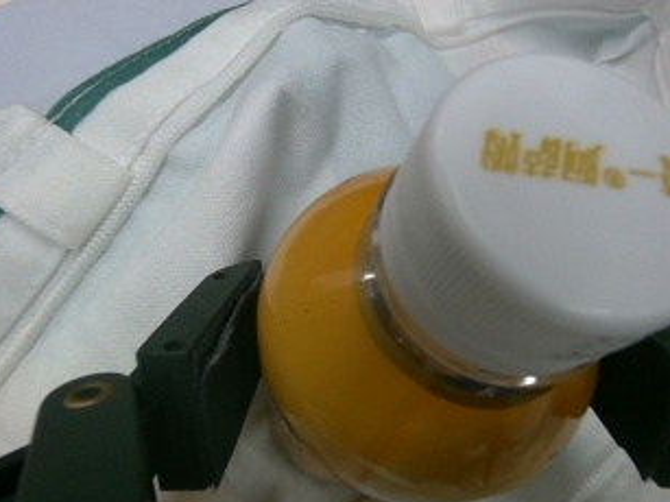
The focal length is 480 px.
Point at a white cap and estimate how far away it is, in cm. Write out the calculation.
Position in the image: (548, 206)
Edge pixels: (467, 364), (638, 90)
Span in pixels = √((638 − 467)² + (364 − 90)²) = 323 px
Real span ≈ 2.9 cm
Distance from the camera = focal length × real span / span in pixels = 480 × 2.9 / 323 = 4.3 cm
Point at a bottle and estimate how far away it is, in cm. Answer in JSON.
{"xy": [420, 361], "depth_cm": 5.3}
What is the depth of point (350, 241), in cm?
6.2
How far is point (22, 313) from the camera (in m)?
0.111
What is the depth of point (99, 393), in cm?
6.4
